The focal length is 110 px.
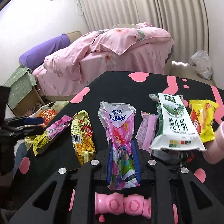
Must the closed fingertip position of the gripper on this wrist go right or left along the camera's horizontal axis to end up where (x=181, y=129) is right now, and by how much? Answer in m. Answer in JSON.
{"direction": "right", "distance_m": 0.085}

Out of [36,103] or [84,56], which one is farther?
[36,103]

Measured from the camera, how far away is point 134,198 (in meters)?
0.100

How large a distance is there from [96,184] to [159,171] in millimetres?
46

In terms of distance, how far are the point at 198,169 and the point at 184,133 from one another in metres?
0.079

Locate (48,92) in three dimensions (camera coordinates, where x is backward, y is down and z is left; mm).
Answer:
(-1349, -292, 935)

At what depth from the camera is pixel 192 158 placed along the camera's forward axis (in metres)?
0.111

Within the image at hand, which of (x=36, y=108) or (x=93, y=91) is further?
(x=36, y=108)

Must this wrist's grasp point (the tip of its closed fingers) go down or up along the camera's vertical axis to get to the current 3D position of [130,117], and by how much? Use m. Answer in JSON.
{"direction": "up", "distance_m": 0.035}

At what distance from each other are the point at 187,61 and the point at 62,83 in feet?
6.973

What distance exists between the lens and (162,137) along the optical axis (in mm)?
124

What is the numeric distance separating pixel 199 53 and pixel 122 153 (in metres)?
1.893

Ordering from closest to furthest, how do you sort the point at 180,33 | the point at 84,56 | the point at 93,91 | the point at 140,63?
the point at 93,91
the point at 140,63
the point at 84,56
the point at 180,33

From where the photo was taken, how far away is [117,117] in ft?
0.400

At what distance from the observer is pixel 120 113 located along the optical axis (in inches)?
4.88

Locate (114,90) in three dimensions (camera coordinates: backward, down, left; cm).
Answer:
(-31.9, -6.4, -0.5)

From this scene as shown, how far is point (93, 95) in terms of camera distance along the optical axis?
0.322 meters

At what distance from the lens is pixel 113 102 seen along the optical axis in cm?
27.9

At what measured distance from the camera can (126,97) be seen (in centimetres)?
28.2

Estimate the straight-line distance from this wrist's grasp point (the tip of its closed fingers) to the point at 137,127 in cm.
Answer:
8.7

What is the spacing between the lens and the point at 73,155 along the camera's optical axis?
7.36 inches

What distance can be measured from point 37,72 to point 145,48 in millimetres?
1593

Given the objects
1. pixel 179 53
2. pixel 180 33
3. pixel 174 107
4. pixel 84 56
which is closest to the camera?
pixel 174 107

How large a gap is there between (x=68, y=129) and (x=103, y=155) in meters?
0.181

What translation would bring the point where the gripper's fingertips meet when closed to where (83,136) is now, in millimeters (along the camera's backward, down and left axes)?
(-59, 4, 65)

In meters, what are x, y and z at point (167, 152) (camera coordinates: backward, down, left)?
(-0.132, 0.060, -0.079)
